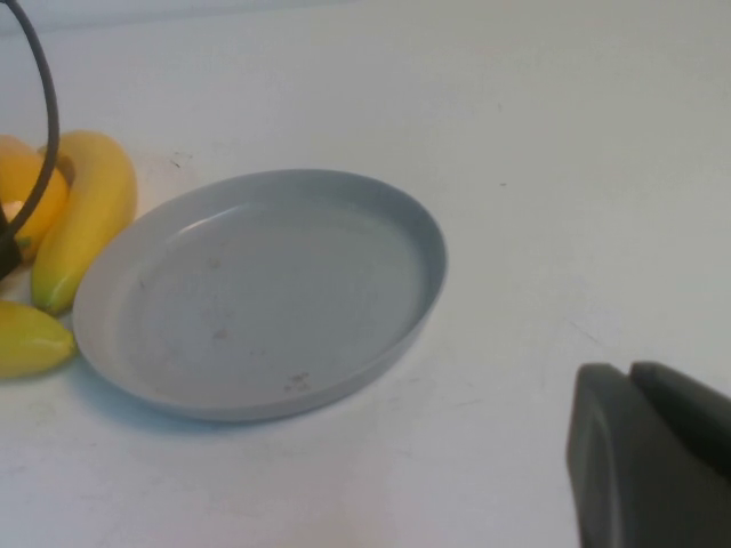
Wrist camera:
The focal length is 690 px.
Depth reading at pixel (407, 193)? I'd say 39.8 cm.
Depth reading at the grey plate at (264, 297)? I'd say 36.2 cm.
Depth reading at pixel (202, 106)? I'd say 55.8 cm.
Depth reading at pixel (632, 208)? I'd say 39.2 cm.
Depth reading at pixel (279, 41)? I'd say 65.4 cm.
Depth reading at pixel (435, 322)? I'd say 33.7 cm.
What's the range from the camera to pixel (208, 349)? The camera is 33.5 cm from pixel (208, 349).
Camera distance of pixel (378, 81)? About 56.2 cm.
